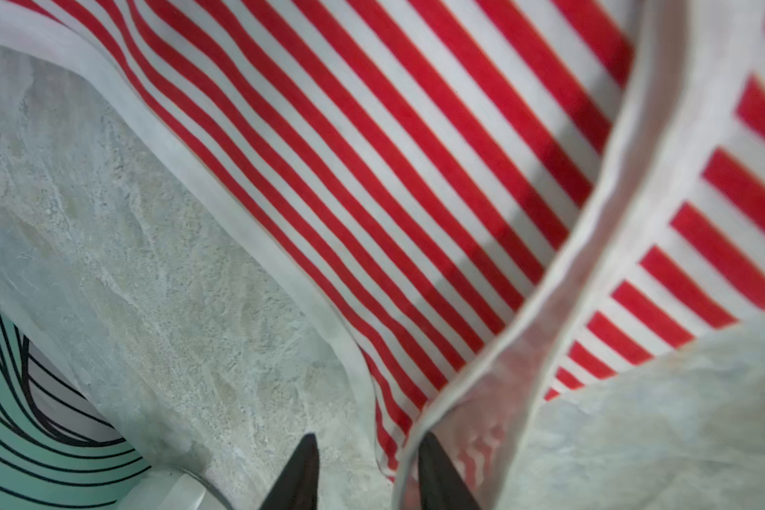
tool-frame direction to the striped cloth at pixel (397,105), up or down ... up
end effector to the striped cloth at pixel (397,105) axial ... 3.0cm
